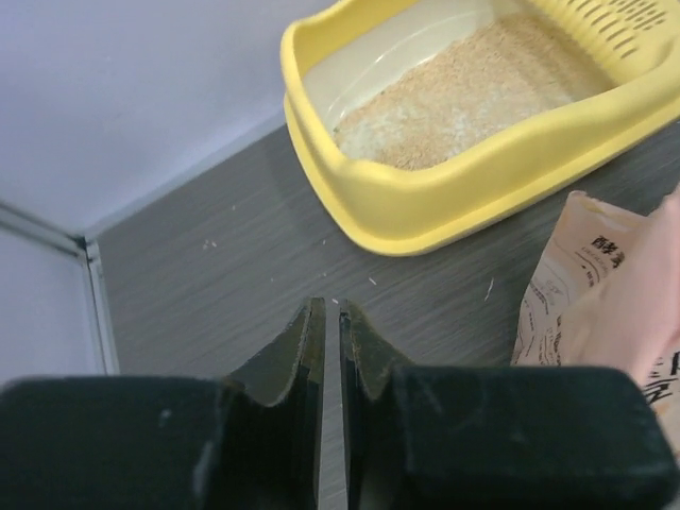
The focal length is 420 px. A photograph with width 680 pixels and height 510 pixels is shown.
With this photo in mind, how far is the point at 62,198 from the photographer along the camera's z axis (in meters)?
0.567

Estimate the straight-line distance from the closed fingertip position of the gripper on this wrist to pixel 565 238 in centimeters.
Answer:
19.4

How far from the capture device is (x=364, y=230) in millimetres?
374

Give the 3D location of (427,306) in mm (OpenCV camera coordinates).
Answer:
(88, 50, 426)

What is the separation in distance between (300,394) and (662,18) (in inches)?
18.29

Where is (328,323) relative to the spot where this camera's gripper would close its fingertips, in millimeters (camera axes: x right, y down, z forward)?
(-10, 53, 300)

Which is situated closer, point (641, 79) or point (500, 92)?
point (641, 79)

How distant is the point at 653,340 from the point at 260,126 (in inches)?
20.55

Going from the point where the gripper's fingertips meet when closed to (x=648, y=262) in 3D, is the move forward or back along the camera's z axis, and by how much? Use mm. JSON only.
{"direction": "forward", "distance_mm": 40}

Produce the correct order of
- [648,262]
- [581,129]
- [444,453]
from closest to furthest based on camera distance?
1. [444,453]
2. [648,262]
3. [581,129]

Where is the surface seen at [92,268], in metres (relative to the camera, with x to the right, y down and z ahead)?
(-0.354, 0.016, 0.591)

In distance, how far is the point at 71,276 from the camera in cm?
60.6

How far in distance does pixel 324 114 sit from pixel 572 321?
0.396m

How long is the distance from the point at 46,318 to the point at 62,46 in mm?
326

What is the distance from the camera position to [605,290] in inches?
8.07

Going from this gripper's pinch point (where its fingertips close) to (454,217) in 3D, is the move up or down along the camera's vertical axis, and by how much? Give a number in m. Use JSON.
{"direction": "up", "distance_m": 0.053}

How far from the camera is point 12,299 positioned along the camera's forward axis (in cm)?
49.6

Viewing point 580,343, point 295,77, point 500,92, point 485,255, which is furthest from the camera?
point 500,92

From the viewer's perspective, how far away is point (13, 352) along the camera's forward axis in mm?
465

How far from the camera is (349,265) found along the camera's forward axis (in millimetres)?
467

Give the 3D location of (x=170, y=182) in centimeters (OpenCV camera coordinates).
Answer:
(-24.5, -10.8, 59.8)

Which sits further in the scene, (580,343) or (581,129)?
(581,129)

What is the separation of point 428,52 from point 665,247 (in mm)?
420

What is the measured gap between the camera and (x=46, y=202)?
56.0 centimetres

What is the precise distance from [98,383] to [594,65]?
0.488m

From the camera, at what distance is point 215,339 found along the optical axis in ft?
1.583

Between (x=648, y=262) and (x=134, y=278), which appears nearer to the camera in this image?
(x=648, y=262)
